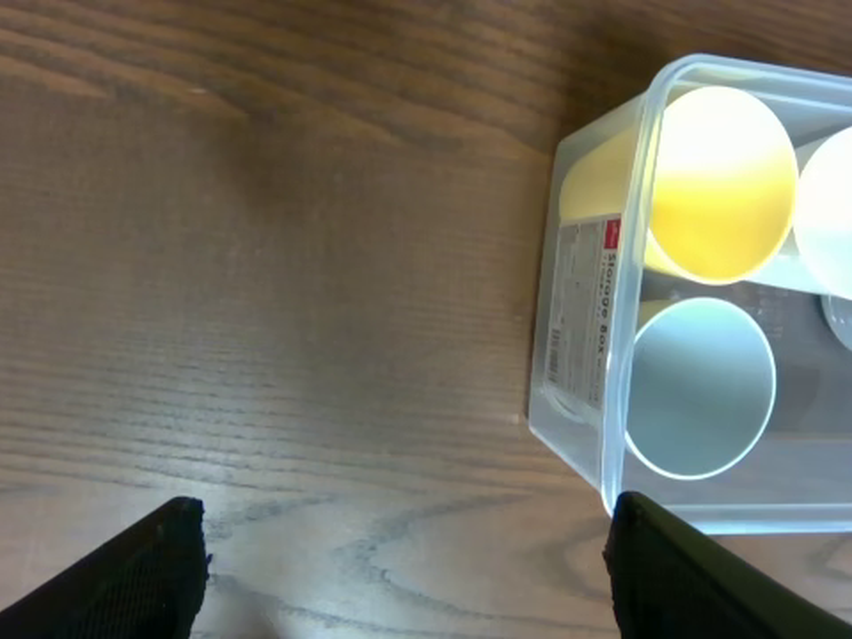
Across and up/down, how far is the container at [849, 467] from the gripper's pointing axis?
right by 27.1 cm, then down by 15.4 cm
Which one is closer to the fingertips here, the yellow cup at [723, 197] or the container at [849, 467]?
yellow cup
